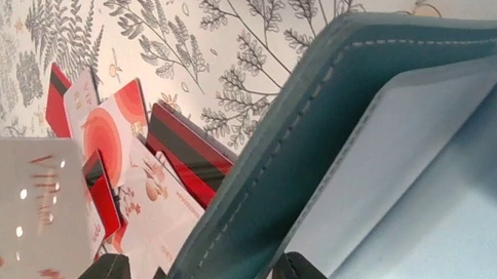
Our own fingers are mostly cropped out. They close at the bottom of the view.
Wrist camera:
Question: To get my fingers lined up with the white VIP card at (x=9, y=257), which way and how far do I move sideways?
[A] right by 2.4 inches
[B] left by 2.4 inches
Answer: [B] left by 2.4 inches

